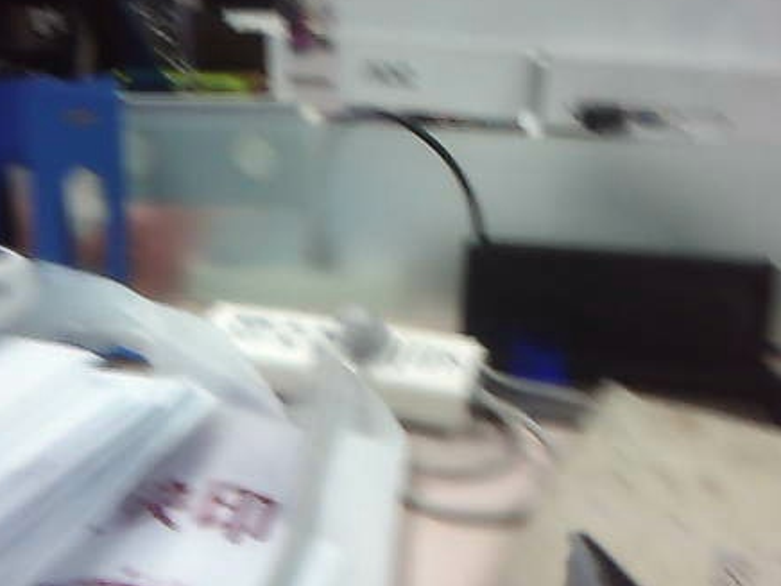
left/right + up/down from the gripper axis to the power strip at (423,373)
2.3in right; 10.2in down

